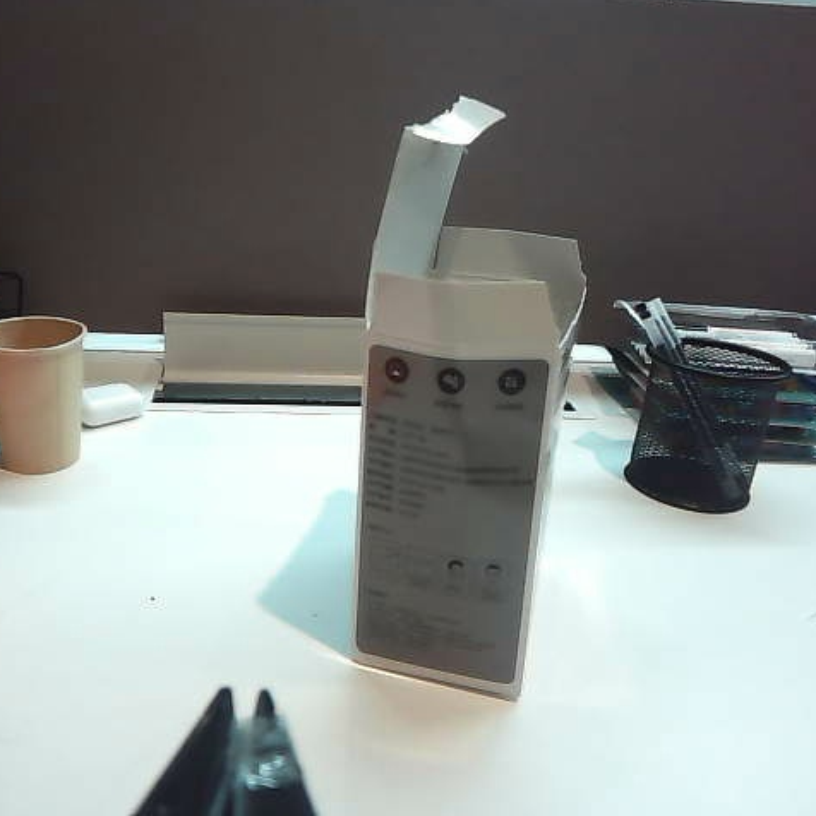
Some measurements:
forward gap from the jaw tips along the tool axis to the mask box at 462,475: 0.201 metres
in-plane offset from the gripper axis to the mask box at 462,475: right by 0.066 metres, down by 0.099 metres
